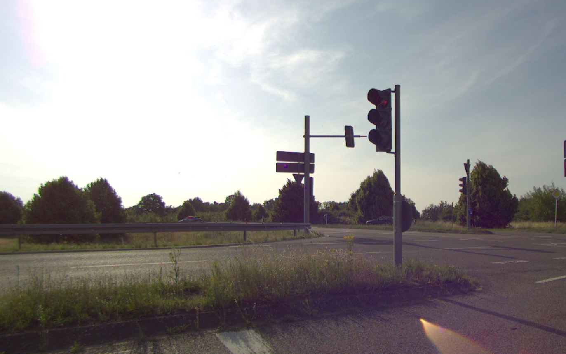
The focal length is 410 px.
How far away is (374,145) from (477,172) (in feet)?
139

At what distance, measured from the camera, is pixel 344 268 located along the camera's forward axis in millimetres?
6693

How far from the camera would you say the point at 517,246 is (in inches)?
573

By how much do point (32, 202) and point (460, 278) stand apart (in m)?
40.6

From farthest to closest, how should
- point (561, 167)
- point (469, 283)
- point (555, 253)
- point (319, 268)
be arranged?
point (561, 167) > point (555, 253) > point (469, 283) > point (319, 268)

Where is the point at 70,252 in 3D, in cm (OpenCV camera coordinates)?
(-591, 206, 1197)

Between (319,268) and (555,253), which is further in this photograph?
(555,253)

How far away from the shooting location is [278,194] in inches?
2577

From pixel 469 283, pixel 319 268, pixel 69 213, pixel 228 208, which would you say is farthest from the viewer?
pixel 228 208

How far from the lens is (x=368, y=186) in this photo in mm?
55605

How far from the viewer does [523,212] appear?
60.1 m

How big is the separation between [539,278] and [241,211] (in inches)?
2783

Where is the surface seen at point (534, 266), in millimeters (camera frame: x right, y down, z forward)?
(6337, 2146, 9523)

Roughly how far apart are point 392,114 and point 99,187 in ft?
183

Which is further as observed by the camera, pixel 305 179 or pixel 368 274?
pixel 305 179

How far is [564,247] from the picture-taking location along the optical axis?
13.9 meters

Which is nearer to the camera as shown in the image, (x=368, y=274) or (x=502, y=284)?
(x=368, y=274)

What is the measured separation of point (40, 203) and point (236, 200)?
4056 cm

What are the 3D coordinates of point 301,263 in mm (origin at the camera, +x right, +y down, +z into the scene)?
(317, 1420, 6855)

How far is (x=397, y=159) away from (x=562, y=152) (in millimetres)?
28235

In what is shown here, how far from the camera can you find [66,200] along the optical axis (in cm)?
3998

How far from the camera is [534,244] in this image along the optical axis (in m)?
15.1

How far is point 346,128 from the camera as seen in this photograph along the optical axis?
27343 millimetres
